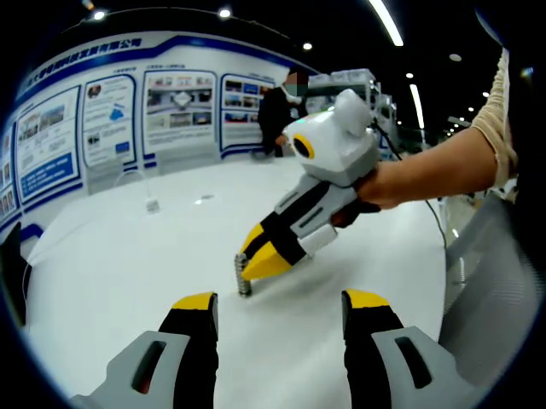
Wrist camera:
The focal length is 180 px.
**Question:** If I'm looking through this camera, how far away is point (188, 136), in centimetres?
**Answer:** 186.0 centimetres

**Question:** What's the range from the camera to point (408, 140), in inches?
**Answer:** 147.7 inches

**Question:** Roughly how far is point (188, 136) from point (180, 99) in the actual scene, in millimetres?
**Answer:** 490 millimetres

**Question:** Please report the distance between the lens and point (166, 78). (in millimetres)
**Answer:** 1376 millimetres

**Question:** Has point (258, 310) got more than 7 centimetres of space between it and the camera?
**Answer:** yes

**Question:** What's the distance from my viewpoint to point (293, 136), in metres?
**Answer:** 0.157 metres

